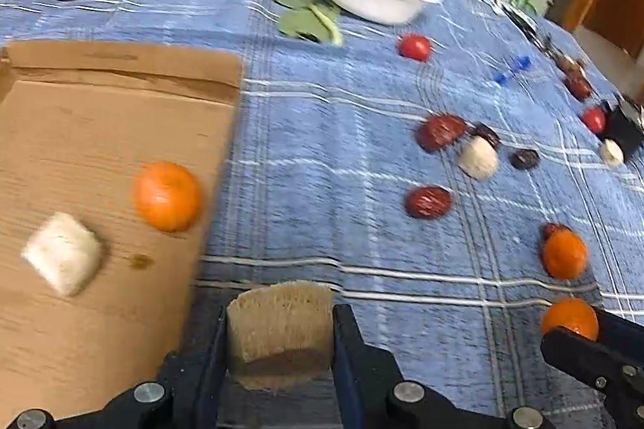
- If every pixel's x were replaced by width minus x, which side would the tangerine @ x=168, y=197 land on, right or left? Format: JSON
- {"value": "right"}
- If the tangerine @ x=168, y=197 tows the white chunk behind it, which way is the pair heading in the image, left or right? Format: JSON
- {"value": "right"}
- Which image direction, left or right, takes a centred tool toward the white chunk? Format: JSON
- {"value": "left"}
